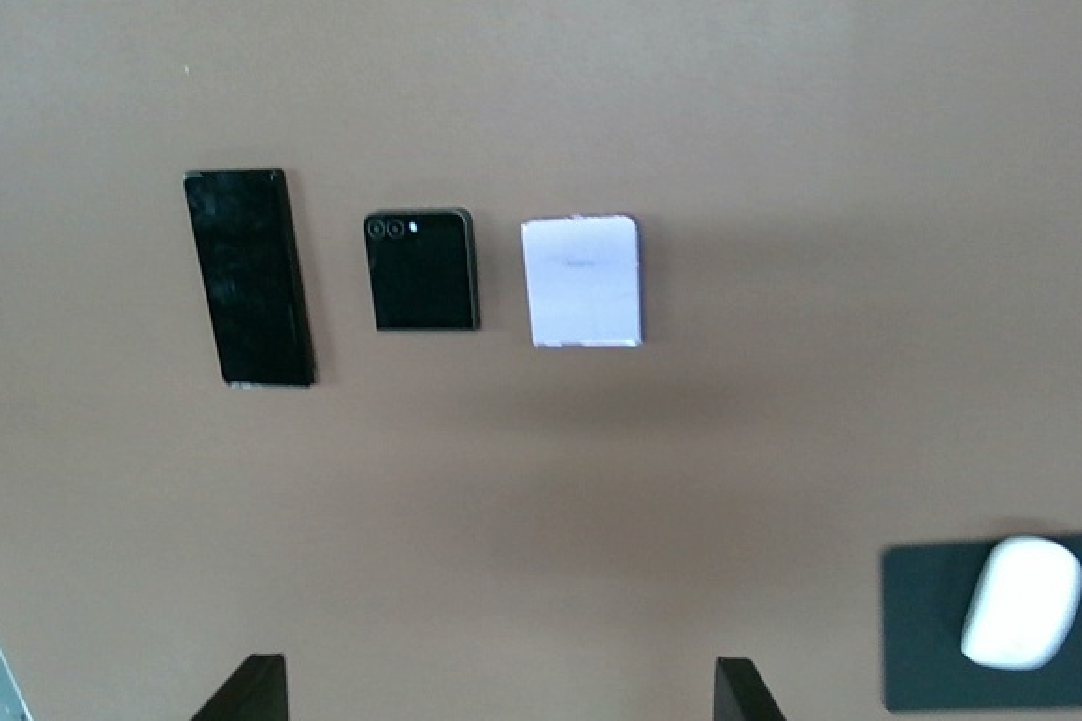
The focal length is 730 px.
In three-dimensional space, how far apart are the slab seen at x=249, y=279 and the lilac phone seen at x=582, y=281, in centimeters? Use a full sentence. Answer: The Euclidean distance from the slab seen at x=249, y=279 to the lilac phone seen at x=582, y=281 measures 23.8cm.
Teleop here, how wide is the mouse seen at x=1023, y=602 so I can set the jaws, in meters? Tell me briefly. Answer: Measured across, the mouse seen at x=1023, y=602 comes to 0.068m.
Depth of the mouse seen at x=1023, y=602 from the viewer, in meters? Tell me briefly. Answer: The depth of the mouse seen at x=1023, y=602 is 0.515m.
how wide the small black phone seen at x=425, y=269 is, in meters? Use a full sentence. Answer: The estimated width of the small black phone seen at x=425, y=269 is 0.075m.
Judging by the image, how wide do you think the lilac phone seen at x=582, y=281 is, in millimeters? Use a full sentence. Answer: The real width of the lilac phone seen at x=582, y=281 is roughly 77mm.
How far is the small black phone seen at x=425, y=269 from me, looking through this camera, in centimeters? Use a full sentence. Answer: The range from the camera to the small black phone seen at x=425, y=269 is 49.4cm.
